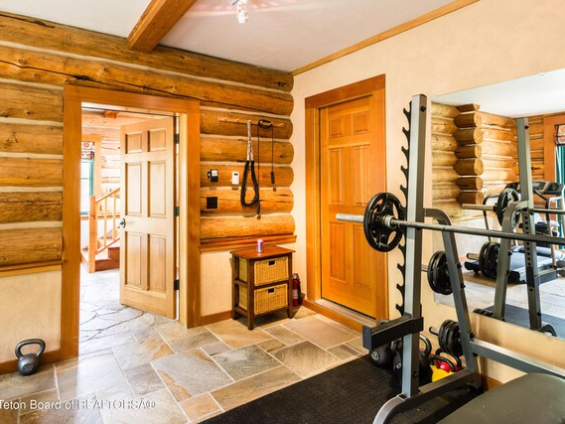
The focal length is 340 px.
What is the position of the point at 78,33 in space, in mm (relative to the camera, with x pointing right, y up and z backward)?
(-1722, 1511, -2857)

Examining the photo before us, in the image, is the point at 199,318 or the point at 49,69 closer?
the point at 49,69

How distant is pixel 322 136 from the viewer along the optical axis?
13.0ft

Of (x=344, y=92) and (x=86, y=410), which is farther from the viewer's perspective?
(x=344, y=92)

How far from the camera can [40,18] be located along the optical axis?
8.84 ft

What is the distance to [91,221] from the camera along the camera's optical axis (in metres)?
5.73

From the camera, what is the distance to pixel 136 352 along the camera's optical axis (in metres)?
2.98

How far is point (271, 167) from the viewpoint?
4.04 meters

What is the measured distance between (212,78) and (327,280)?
256 cm

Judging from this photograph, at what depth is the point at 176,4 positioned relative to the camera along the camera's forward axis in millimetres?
2322

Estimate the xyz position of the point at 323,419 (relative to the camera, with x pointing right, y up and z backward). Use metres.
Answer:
(0.25, -1.29, -2.13)

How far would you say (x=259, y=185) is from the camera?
3.95 meters

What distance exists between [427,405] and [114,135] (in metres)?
7.38

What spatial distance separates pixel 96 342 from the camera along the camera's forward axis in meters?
3.15

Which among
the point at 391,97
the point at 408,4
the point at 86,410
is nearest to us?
the point at 86,410

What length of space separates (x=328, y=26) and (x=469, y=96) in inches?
51.3

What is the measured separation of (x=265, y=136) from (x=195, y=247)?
4.97 feet

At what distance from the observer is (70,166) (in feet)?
9.27

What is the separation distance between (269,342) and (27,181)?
8.05 feet

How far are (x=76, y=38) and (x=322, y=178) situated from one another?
268 cm

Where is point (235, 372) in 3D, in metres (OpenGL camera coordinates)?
(-0.36, -1.25, -2.65)

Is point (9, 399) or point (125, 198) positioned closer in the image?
point (9, 399)

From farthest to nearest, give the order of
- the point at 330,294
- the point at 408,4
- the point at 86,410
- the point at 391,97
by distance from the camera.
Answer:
1. the point at 330,294
2. the point at 391,97
3. the point at 408,4
4. the point at 86,410
